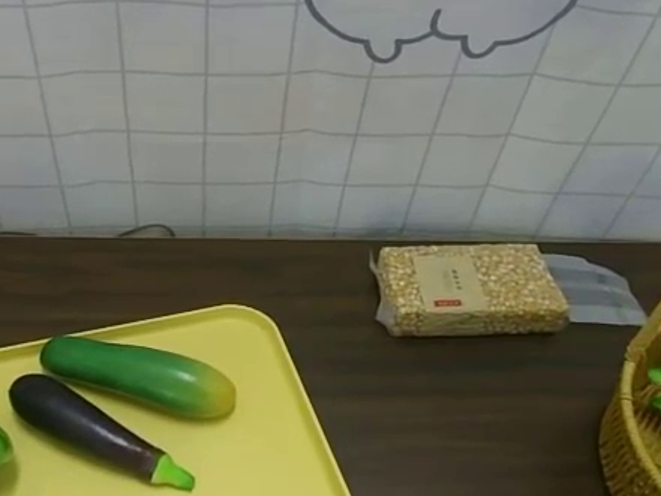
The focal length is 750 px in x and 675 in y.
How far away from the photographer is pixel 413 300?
673mm

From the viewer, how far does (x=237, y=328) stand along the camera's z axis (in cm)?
65.8

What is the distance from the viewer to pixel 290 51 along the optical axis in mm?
605

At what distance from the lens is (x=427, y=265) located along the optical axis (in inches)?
27.85

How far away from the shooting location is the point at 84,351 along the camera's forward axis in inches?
23.99

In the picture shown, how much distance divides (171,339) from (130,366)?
45 millimetres

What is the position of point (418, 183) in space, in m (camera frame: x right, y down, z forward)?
(0.084, -0.071, 0.747)

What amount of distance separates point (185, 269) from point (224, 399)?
186 millimetres

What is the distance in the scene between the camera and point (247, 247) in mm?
787

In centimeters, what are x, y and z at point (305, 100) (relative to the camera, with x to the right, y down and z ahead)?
(-2.3, -14.4, 65.5)

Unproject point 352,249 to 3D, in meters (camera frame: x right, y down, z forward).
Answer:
(0.022, 0.002, 0.803)

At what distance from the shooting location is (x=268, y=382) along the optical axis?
0.618 m

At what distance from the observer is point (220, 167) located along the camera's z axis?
71.1 centimetres

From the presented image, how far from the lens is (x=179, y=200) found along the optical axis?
748 mm
